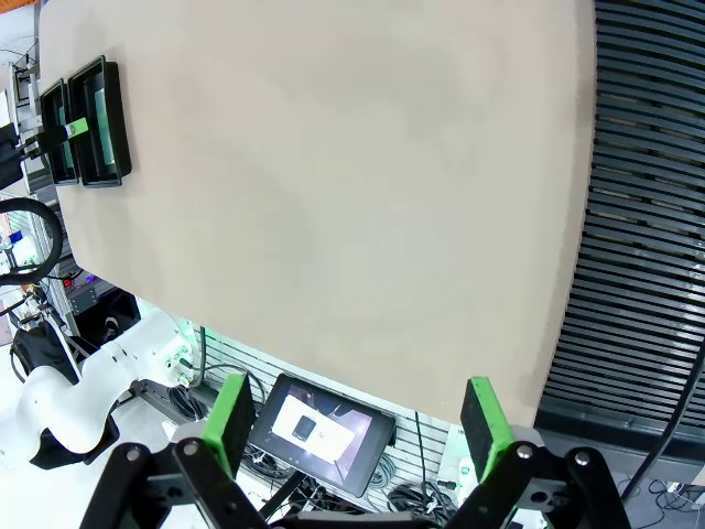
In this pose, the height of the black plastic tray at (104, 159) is 25 mm.
